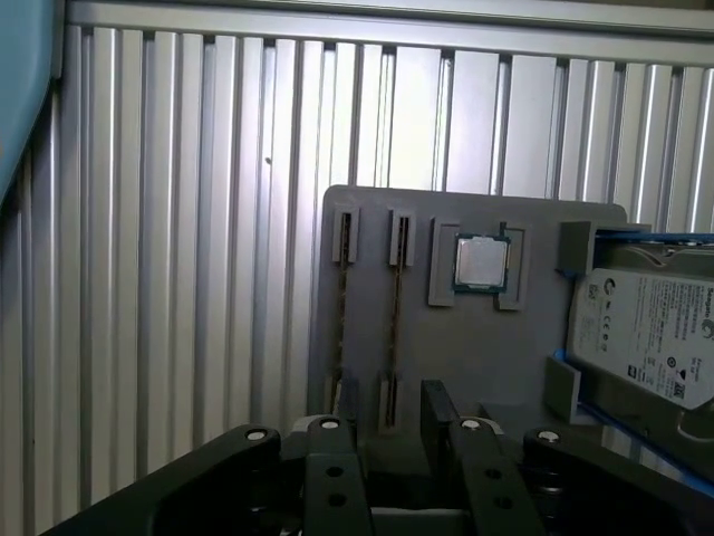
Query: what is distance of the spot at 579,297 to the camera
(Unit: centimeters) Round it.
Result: around 29 centimeters
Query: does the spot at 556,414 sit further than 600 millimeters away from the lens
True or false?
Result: false
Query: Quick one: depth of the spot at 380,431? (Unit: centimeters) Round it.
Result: around 28 centimeters
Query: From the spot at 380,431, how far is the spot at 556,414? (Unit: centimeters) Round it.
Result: around 13 centimeters
